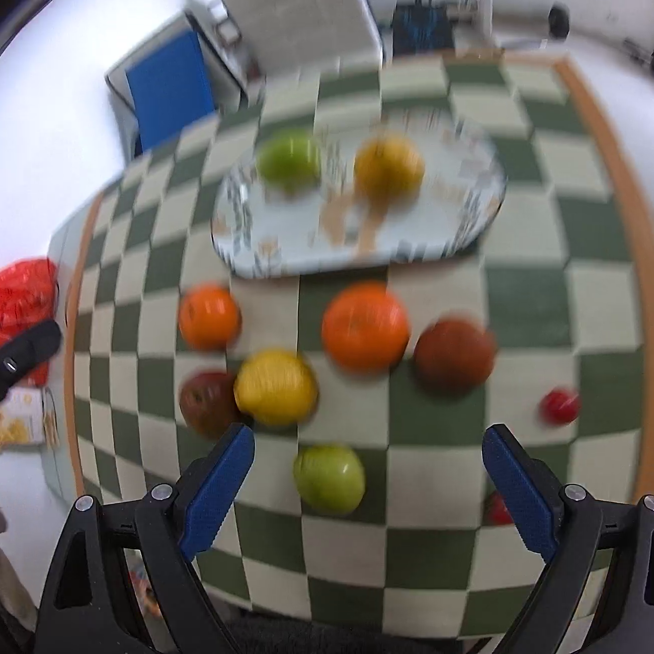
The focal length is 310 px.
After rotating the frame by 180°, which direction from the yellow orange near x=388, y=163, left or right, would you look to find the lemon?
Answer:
right
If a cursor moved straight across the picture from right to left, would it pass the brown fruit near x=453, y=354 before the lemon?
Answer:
yes
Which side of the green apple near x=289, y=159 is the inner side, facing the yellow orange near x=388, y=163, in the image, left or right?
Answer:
right
